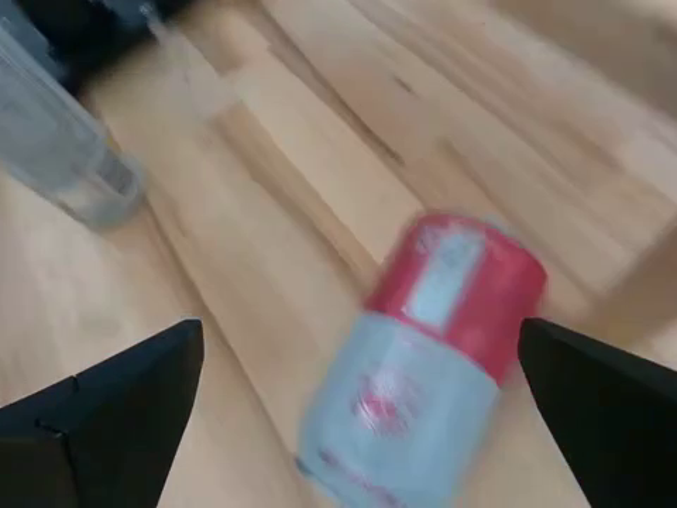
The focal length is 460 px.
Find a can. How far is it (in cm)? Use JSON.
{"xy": [430, 352], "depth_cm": 16.8}
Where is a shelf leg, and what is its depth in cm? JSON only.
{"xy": [666, 268], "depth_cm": 21.8}
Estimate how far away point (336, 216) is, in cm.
27.3
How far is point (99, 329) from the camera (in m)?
0.28
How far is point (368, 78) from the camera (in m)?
0.31
